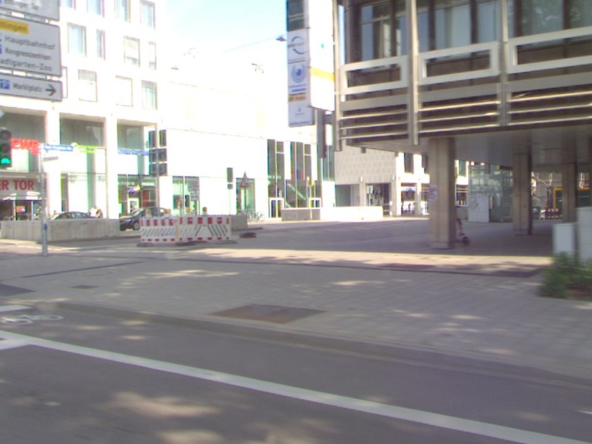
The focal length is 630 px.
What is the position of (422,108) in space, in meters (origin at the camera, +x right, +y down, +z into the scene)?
(3.54, -3.04, 17.30)

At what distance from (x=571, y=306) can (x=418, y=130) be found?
8.64 m

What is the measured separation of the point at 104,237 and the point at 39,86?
55.5 feet

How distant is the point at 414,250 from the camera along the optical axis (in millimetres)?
17971

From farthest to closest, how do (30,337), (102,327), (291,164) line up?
(291,164) → (102,327) → (30,337)

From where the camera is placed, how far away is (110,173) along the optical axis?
56369mm

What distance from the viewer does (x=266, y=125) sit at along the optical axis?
246ft

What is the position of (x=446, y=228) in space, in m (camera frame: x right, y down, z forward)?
(4.32, 0.18, 17.77)

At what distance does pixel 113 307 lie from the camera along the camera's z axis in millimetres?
10086

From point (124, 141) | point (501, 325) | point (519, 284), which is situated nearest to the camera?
point (501, 325)

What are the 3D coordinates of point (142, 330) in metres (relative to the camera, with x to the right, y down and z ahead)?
(-2.00, 1.38, 8.67)

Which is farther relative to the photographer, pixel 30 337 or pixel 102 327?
pixel 102 327

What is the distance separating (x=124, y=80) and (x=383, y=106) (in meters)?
44.7

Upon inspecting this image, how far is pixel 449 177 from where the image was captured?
1784 centimetres

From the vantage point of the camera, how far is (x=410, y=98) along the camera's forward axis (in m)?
16.6

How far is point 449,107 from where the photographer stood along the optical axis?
52.6ft

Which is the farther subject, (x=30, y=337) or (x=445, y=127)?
(x=445, y=127)

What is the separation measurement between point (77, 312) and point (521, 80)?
1096 cm

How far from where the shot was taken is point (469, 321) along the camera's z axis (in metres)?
7.94

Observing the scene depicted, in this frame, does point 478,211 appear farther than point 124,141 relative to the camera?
No

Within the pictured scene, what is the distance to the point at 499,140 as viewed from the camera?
1843cm

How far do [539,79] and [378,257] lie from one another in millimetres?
6043

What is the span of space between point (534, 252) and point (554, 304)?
303 inches
